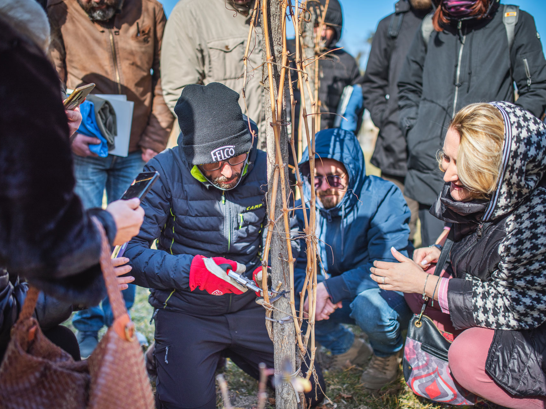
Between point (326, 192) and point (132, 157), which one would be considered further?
point (132, 157)

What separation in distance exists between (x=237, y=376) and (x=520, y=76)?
9.05 feet

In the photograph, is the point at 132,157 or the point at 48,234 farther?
the point at 132,157

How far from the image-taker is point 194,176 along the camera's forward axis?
2079mm

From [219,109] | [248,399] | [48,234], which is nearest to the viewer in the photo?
[48,234]

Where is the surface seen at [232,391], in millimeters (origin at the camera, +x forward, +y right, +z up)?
(2409, -239, -1106)

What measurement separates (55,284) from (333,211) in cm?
178

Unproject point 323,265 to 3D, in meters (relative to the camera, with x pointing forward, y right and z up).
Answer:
(2.47, 0.31, -0.37)

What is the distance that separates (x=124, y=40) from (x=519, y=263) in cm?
287

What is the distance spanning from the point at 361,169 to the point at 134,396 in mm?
1929

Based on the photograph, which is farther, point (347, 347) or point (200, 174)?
point (347, 347)

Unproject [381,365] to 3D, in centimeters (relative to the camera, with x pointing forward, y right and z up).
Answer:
(236, 64, -94)

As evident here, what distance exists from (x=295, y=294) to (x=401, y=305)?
0.63 meters

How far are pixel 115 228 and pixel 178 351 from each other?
1.08 meters

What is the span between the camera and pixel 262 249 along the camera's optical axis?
7.70ft

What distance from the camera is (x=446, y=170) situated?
1996mm

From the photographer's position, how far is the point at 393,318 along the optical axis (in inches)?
89.1

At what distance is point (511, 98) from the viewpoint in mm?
2923

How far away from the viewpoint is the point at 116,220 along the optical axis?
122cm

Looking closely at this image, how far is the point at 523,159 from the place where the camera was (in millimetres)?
1665

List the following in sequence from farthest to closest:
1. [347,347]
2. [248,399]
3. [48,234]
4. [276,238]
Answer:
[347,347]
[248,399]
[276,238]
[48,234]

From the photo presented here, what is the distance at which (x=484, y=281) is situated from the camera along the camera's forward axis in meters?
1.90

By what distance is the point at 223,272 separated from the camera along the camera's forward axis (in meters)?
1.79
